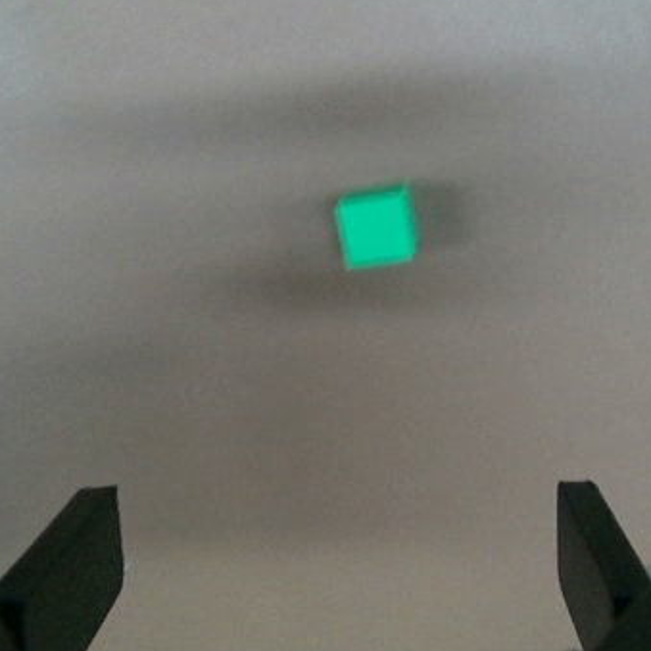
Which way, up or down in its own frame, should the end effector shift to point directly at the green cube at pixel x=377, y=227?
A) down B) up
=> B
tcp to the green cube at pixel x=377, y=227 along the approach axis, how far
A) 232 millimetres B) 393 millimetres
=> A
